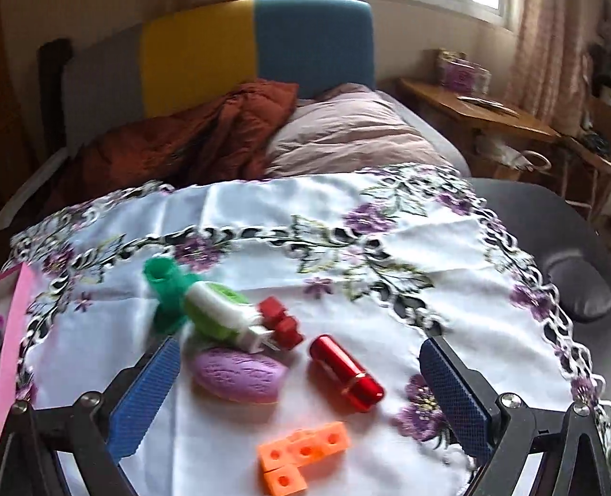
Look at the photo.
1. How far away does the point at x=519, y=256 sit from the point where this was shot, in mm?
approx. 310 millimeters
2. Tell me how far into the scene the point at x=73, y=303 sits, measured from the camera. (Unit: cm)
approx. 25.3 centimeters
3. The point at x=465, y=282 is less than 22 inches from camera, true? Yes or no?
yes
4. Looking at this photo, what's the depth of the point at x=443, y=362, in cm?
approx. 9.1 centimeters
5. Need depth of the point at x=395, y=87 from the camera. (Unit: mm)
approx. 1056 millimeters
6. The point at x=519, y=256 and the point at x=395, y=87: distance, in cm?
approx. 102.0 centimeters
